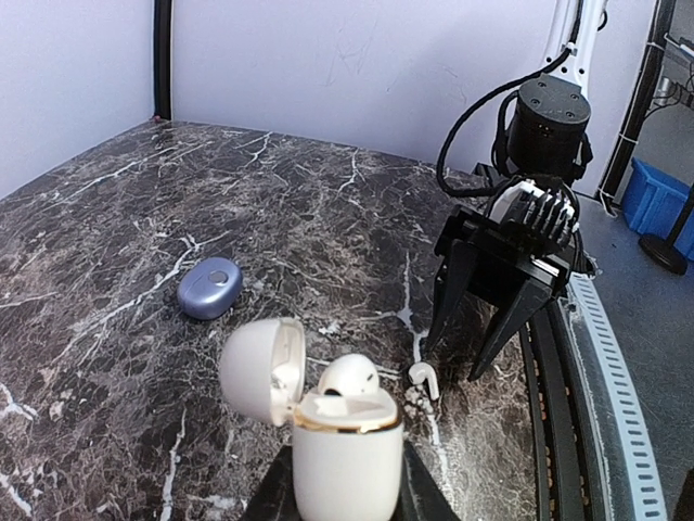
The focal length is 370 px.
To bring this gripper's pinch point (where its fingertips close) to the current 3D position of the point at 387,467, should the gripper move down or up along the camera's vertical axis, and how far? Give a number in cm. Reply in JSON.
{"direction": "up", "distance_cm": 1.7}

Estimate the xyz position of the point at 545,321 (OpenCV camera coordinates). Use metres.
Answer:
(0.210, 0.060, 0.334)

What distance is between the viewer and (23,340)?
23.0 cm

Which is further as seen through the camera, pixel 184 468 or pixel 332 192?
pixel 332 192

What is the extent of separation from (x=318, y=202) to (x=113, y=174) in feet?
1.050

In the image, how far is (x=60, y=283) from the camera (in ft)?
0.951

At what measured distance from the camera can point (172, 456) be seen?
0.191 metres

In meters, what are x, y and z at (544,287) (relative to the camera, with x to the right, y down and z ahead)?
(0.140, 0.017, 0.226)

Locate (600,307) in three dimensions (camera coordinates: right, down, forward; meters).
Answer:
(0.305, 0.053, 0.358)

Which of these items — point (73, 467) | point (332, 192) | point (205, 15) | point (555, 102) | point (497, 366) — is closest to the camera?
point (73, 467)

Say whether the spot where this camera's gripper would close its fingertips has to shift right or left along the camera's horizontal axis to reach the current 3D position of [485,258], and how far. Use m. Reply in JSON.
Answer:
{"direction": "right", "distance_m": 0.100}

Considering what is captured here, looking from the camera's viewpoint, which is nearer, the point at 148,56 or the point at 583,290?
the point at 583,290

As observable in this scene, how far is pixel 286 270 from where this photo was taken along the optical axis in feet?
1.154

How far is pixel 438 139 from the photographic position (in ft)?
2.264

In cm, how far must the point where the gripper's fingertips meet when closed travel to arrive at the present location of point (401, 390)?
17.5

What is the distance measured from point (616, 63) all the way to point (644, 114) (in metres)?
0.113

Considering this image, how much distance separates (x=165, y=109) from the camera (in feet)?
2.535

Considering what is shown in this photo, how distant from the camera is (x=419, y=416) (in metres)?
0.240

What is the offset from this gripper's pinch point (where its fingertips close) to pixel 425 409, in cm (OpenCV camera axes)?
(5.9, 5.0, 15.3)

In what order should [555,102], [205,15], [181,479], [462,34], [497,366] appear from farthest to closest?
[205,15] > [462,34] > [497,366] > [555,102] > [181,479]

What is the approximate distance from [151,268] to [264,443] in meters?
0.207

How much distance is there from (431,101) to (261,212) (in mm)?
425

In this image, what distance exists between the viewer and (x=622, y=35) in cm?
46.6

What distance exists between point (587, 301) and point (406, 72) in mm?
512

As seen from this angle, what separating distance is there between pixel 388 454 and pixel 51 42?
72.8 centimetres

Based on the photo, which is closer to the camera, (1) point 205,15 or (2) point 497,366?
(2) point 497,366

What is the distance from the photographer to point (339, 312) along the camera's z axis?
31.6 centimetres
